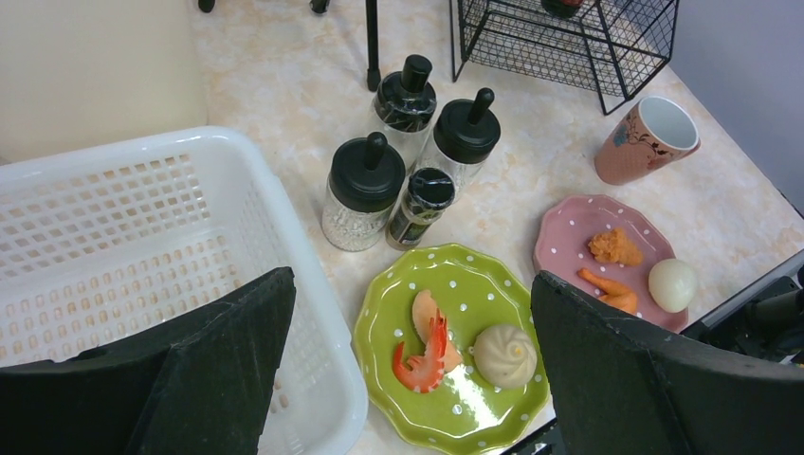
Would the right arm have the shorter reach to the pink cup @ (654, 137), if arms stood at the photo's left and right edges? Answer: yes
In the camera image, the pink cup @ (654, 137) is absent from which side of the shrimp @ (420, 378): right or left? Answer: left
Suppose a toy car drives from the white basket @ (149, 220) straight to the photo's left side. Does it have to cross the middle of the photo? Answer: no
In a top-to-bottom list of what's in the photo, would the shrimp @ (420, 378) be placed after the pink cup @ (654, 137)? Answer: yes
